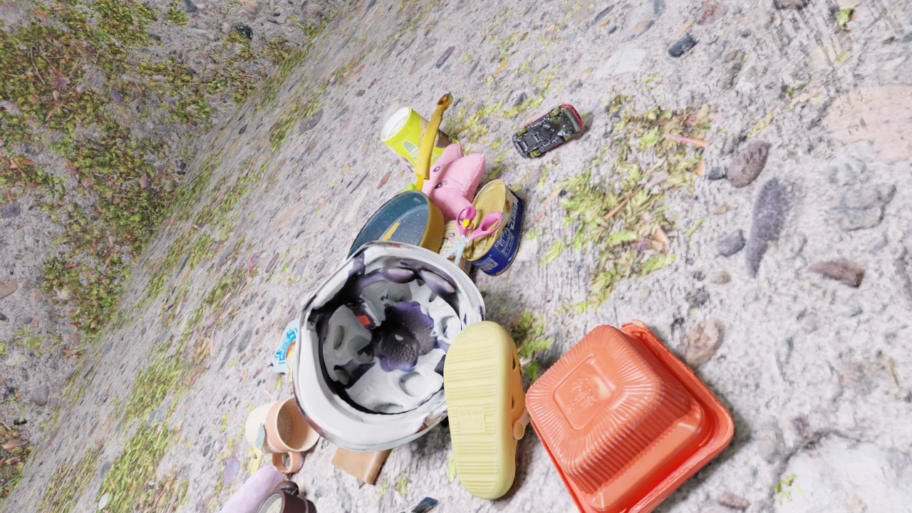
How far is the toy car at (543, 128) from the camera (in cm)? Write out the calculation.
Opposite edges: (517, 151), (578, 114)
Physical size ≈ 10.9 cm
Size in the image = sqrt((578 - 517)^2 + (151 - 114)^2) = 71 px
Focal length ≈ 650 px
Depth = focal length * physical size / size in the image = 650 * 10.9 / 71 = 99.8 cm
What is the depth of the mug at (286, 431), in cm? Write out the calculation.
Opposite edges: (258, 407), (299, 470)
Physical size ≈ 11.9 cm
Size in the image = sqrt((299 - 258)^2 + (470 - 407)^2) = 75 px
Depth = focal length * physical size / size in the image = 650 * 11.9 / 75 = 103.1 cm
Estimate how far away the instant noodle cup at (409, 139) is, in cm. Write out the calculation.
Opposite edges: (391, 114), (436, 160)
Physical size ≈ 12.0 cm
Size in the image = sqrt((436 - 391)^2 + (160 - 114)^2) = 64 px
Depth = focal length * physical size / size in the image = 650 * 12.0 / 64 = 121.9 cm
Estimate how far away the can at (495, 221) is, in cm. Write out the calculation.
Opposite edges: (503, 182), (485, 273)
Physical size ≈ 13.6 cm
Size in the image = sqrt((503 - 485)^2 + (273 - 182)^2) = 93 px
Depth = focal length * physical size / size in the image = 650 * 13.6 / 93 = 95.1 cm
